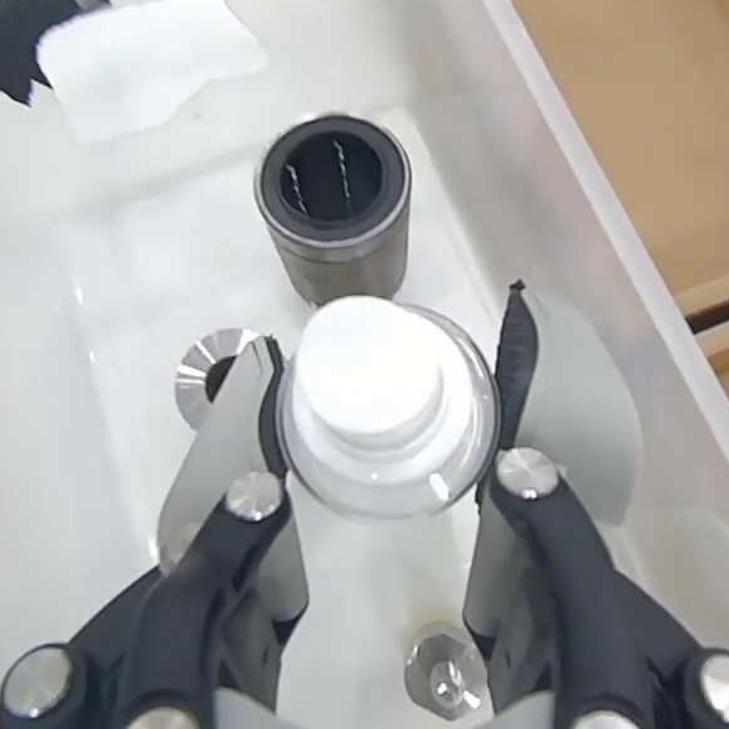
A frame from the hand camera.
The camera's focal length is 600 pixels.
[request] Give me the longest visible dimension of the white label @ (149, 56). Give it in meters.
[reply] Approx. 0.074 meters.
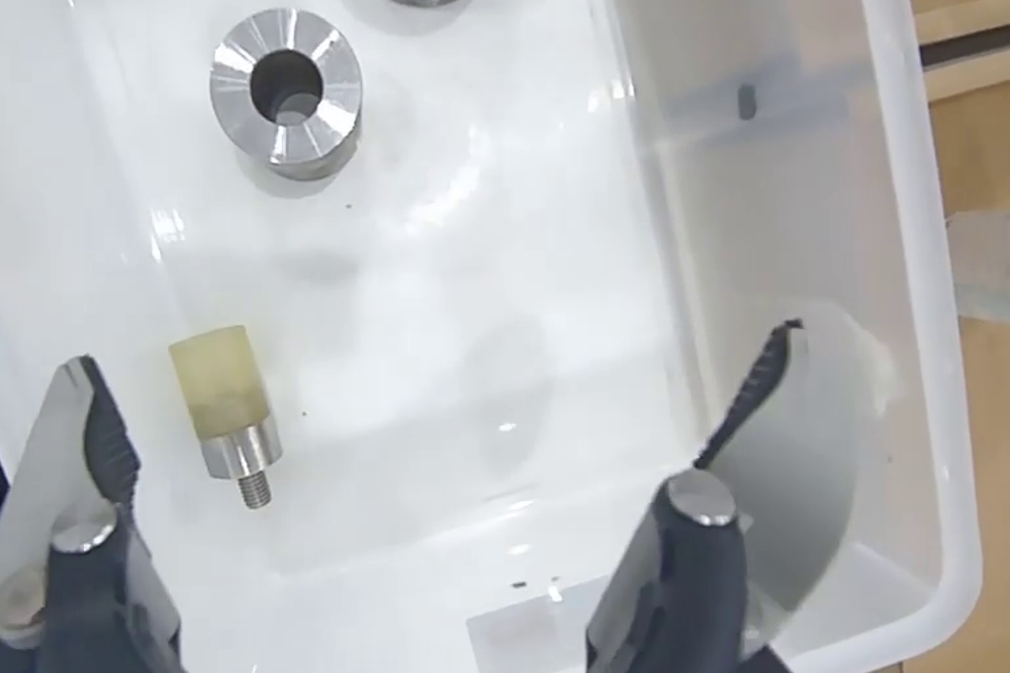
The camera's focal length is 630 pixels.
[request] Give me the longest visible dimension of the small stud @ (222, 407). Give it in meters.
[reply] Approx. 0.064 meters.
